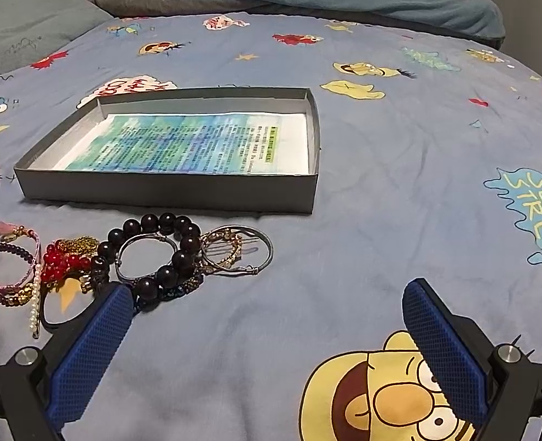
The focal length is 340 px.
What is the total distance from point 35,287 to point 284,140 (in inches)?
11.02

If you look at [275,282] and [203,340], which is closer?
[203,340]

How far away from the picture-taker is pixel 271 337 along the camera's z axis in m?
0.182

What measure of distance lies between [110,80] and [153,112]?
225 millimetres

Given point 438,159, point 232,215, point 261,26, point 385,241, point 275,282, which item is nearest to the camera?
point 275,282

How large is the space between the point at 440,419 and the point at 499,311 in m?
0.088

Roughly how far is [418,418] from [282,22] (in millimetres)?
1079

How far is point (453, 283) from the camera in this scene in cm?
20.6

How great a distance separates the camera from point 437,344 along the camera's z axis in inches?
3.26

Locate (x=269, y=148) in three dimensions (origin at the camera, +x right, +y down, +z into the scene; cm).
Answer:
(-0.2, -7.5, 34.4)

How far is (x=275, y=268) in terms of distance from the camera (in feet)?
0.729

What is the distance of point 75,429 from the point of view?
13.7cm

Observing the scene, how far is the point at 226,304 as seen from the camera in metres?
0.200

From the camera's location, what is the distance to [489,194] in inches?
11.03

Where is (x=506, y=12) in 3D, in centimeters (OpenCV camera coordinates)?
(175.9, -147.5, 166.3)

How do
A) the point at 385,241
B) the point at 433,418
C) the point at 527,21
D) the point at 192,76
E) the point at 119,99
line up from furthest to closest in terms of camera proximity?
1. the point at 527,21
2. the point at 192,76
3. the point at 119,99
4. the point at 385,241
5. the point at 433,418

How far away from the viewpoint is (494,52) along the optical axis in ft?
2.765

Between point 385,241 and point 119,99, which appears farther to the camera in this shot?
point 119,99

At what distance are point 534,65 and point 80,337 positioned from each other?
7.943 feet

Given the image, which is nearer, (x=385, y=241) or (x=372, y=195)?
(x=385, y=241)

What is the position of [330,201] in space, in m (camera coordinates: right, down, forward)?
(0.049, -0.015, 0.278)

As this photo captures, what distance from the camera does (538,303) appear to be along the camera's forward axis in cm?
18.7

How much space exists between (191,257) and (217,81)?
0.393 metres
